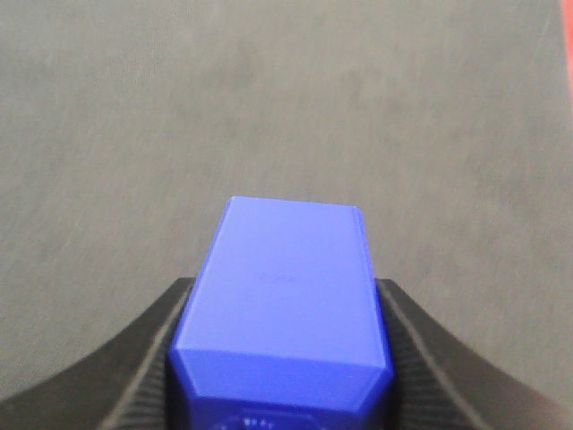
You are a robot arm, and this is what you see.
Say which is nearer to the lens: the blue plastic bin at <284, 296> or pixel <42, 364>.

the blue plastic bin at <284, 296>

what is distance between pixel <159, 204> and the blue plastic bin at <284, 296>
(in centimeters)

about 25.0 centimeters

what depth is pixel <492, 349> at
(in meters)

about 0.285 meters

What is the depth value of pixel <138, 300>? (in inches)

about 11.8 inches

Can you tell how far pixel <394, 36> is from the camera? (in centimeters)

about 43.5 centimeters

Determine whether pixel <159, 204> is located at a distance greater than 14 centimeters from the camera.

yes

